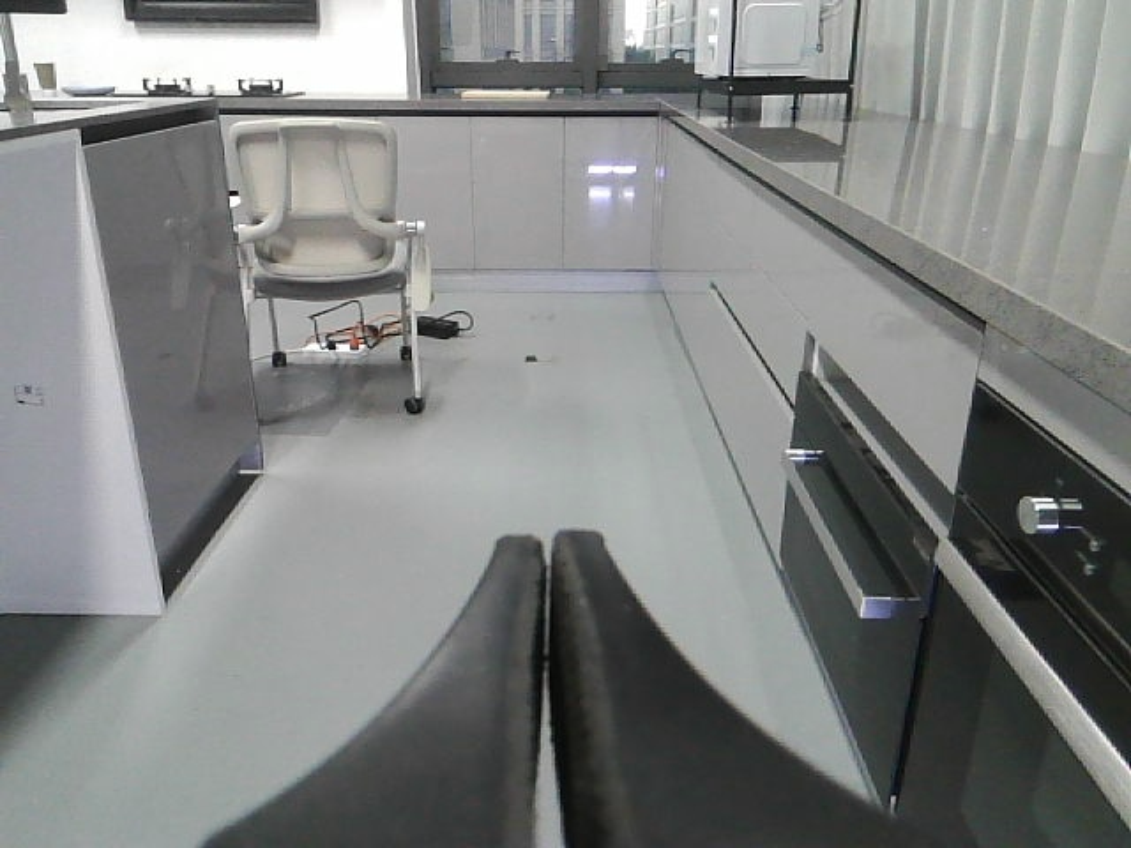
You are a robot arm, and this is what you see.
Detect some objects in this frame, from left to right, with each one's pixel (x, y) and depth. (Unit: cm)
white chair: [318, 195], 241.1 cm
small black object: [447, 331], 336.0 cm
black oven: [856, 559], 115.4 cm
black oven: [1022, 734], 76.5 cm
white curtain: [1057, 73], 185.7 cm

